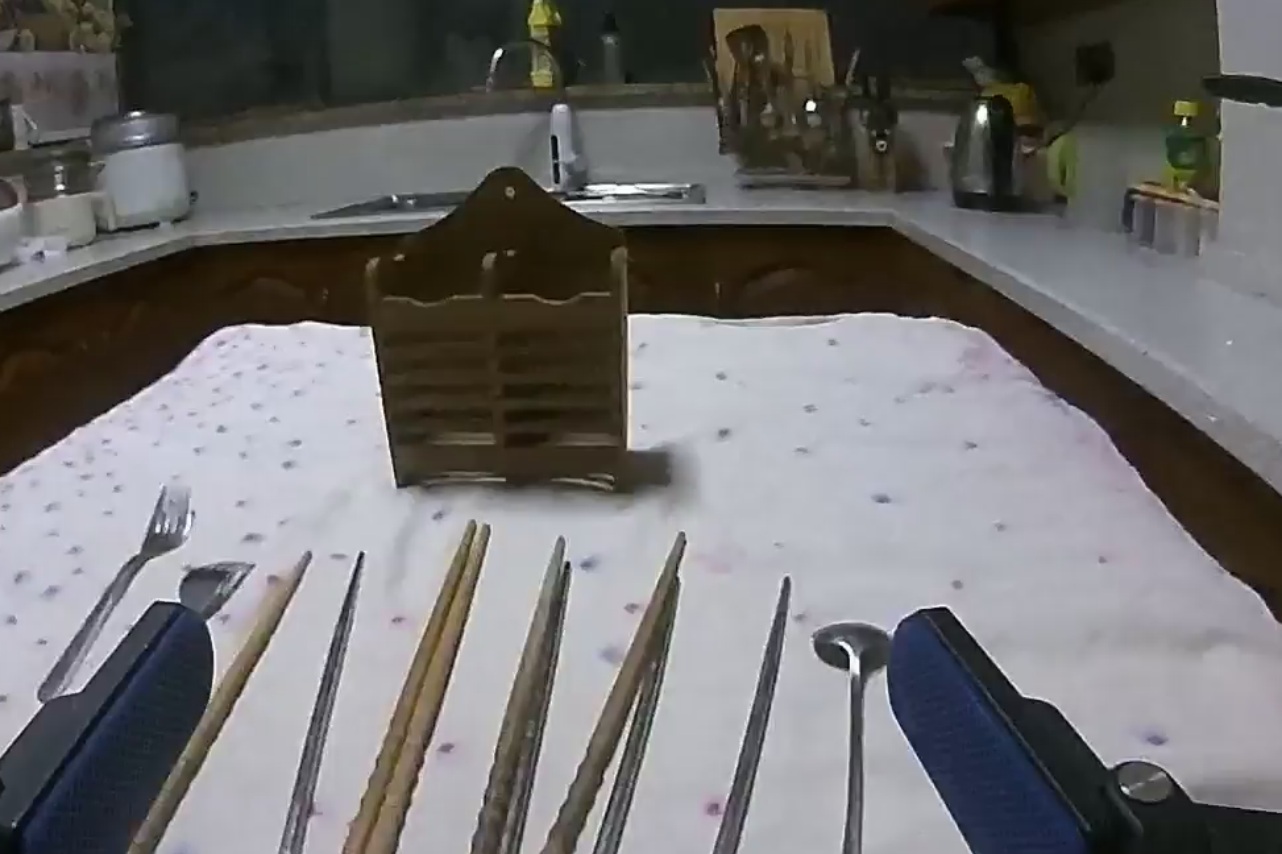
Prompt: Is a small rightward camera yaw a good way to centre the white cloth at (883, 460)?
Response: yes

Prompt: Were the white cloth at (883, 460) exchanged with an item placed at the very middle of the picture, in which direction, left or right, would the white cloth at (883, 460) be carried?
Response: left

